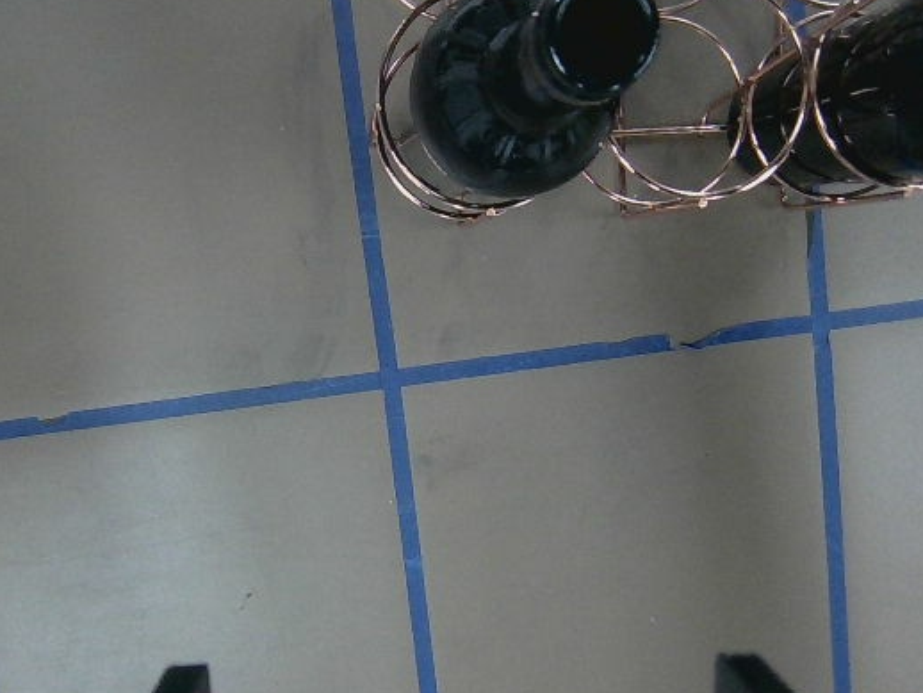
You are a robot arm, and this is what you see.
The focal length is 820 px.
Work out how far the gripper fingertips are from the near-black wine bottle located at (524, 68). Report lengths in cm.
14.5 centimeters
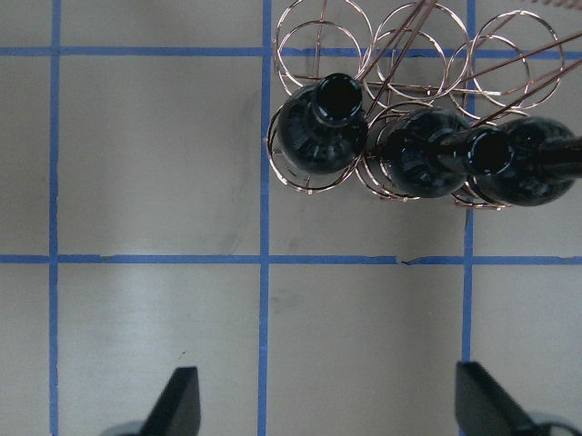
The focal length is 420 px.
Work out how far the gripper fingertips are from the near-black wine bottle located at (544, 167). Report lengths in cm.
23.5 centimeters
